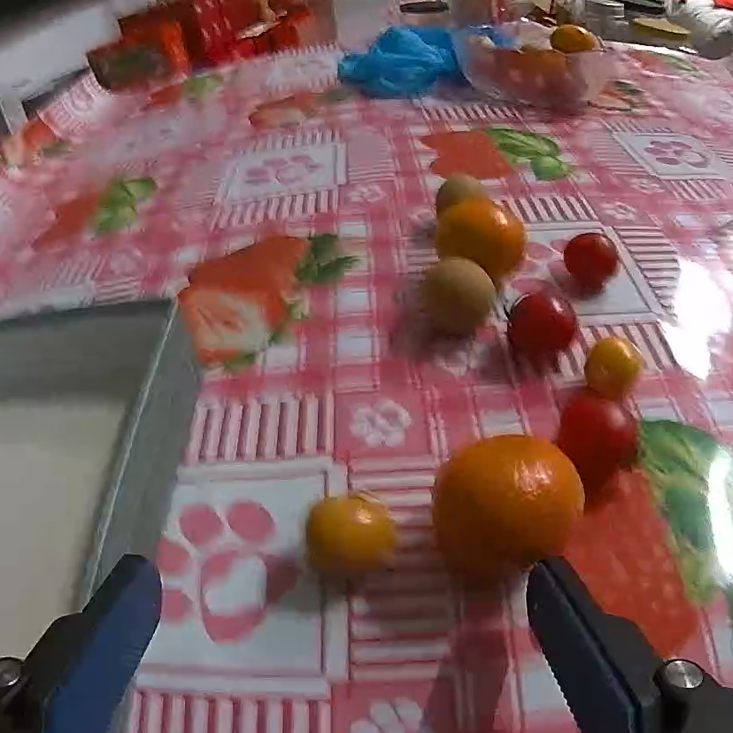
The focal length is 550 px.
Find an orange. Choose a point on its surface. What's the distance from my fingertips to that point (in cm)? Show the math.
Where the fingertips would meet: at (341, 555), depth ≈ 13.1 cm
Orange: at (506, 502), depth ≈ 11.9 cm
Forward = object depth − fingertip depth = 11.9 − 13.1 = -1.2 cm
Right of the fingertips ≈ 3.8 cm
Down from the fingertips ≈ -1.5 cm
Total distance = √(forward² + right² + down²) = √((-1.2)² + 3.8² + (-1.5)²) = 4.3 cm
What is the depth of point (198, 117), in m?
0.411
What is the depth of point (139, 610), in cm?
9.8
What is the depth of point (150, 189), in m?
0.322
